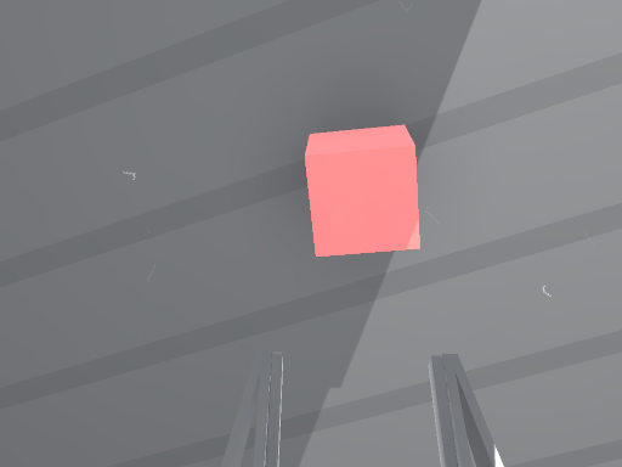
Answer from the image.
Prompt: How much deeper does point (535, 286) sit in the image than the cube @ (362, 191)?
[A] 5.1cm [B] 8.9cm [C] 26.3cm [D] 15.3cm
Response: [A] 5.1cm

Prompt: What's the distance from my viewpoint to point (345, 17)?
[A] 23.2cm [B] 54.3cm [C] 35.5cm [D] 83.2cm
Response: [A] 23.2cm

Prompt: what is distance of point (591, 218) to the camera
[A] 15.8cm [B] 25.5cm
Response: [B] 25.5cm

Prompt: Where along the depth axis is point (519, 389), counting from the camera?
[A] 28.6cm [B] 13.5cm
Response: [A] 28.6cm

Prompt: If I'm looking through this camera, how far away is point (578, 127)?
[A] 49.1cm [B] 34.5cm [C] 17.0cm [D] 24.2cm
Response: [D] 24.2cm

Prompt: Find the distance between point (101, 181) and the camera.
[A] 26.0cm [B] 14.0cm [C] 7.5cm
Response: [A] 26.0cm

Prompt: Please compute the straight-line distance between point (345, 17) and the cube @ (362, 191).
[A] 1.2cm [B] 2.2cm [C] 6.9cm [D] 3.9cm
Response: [C] 6.9cm

